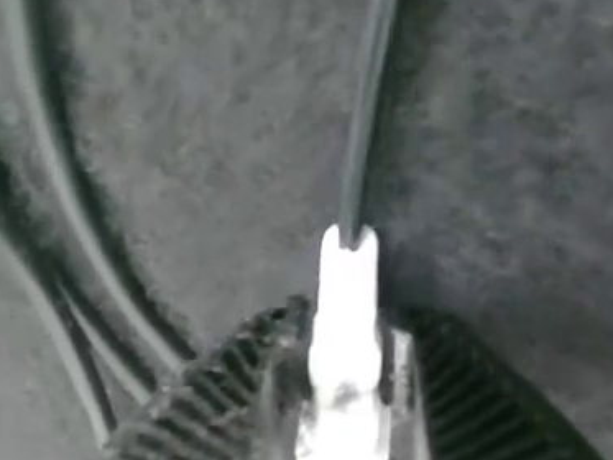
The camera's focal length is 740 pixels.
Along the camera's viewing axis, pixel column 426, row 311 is 116mm out.
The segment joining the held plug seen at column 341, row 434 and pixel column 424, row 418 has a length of 23mm.
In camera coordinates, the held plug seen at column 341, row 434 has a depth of 120mm.
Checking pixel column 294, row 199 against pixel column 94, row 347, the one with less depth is pixel column 294, row 199.
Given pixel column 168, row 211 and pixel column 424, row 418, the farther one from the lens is pixel column 168, row 211.
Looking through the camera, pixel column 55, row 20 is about 106mm away.
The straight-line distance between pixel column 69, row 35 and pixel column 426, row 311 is 65mm.
